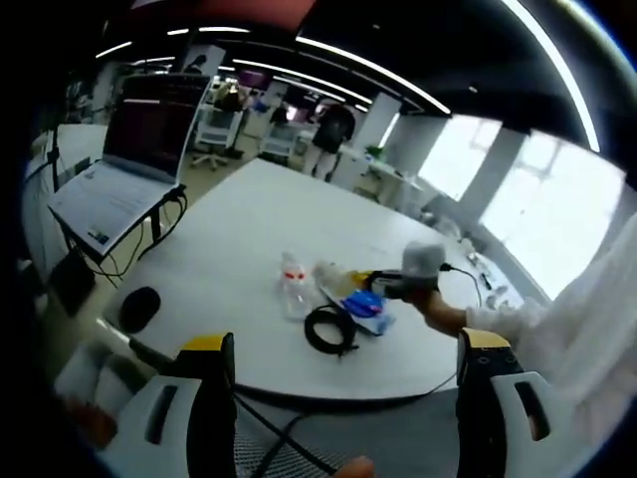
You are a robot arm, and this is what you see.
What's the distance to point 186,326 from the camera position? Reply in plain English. Point 186,326 has a depth from the camera of 28.8 cm.
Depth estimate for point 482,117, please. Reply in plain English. Point 482,117 has a depth from the camera of 280.4 cm.
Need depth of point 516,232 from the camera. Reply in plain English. Point 516,232 lies at roughly 201.4 cm from the camera.
